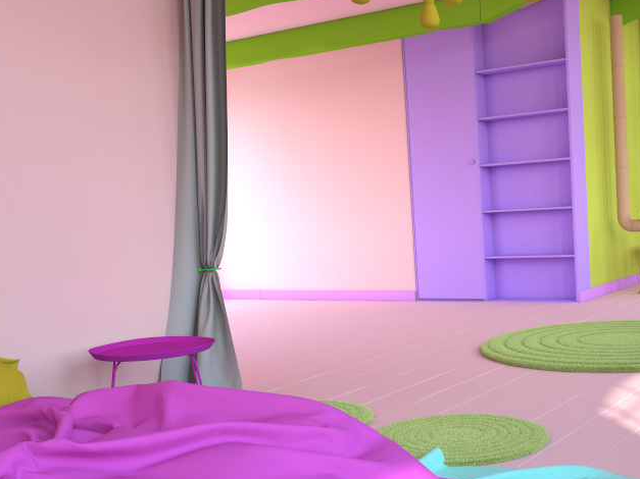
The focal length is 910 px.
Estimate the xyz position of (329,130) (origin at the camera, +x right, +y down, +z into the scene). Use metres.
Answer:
(0.11, -1.22, 10.29)

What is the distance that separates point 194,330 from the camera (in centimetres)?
521

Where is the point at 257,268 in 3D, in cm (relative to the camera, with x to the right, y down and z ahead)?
(-75, 36, 1108)

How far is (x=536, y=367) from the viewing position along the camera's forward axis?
17.9ft

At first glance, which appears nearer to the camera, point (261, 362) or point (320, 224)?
point (261, 362)

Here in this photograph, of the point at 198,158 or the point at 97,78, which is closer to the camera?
the point at 97,78

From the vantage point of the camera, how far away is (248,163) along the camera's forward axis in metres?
11.1

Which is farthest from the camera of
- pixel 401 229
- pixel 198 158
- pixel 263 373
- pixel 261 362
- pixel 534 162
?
pixel 401 229

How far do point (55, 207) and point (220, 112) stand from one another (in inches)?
44.5

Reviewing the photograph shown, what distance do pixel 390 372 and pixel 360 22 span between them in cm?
443

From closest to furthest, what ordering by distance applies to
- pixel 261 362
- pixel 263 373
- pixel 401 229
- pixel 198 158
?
1. pixel 198 158
2. pixel 263 373
3. pixel 261 362
4. pixel 401 229

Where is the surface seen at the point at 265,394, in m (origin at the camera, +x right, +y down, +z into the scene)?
(-0.18, 0.52, 3.03)

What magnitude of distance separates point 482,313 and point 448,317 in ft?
1.21

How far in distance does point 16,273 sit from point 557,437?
261cm

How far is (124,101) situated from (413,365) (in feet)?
8.08

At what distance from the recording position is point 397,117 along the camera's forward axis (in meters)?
9.72

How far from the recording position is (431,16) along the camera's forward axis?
455cm

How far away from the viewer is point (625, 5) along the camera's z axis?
9.36m

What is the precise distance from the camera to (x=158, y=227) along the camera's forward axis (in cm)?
508

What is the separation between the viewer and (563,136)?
29.0 ft

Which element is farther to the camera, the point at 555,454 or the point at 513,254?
the point at 513,254

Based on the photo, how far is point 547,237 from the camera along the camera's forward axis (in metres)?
9.00

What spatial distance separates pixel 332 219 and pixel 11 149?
6.17 m
